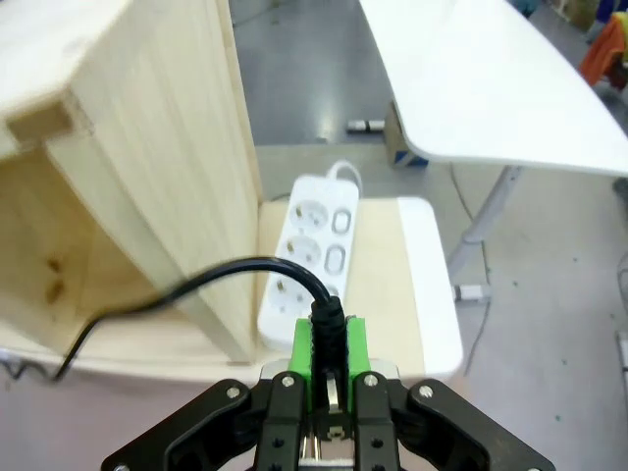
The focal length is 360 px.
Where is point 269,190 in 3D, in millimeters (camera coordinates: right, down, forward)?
(-210, -245, 1631)

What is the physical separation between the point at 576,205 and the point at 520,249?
1.903ft

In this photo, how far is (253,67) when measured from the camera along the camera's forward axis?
7.173 feet

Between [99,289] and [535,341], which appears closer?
[99,289]

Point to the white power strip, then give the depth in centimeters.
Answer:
(312, 236), 33.5 centimeters

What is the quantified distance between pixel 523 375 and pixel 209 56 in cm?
145.4

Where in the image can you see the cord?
(218, 271)

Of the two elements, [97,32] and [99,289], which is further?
[99,289]

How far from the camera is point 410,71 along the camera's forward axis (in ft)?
2.144

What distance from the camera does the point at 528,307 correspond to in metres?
1.308

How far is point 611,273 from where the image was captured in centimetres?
137.8

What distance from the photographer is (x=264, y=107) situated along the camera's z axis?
1.951 meters

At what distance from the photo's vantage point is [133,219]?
0.390ft

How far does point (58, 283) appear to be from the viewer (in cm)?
29.0

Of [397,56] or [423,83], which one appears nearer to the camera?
[423,83]

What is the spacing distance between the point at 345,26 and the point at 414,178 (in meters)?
1.703

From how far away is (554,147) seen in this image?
21.74 inches

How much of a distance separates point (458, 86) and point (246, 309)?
61.2 cm

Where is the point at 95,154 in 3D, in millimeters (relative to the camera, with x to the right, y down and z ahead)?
(-65, -26, 89)
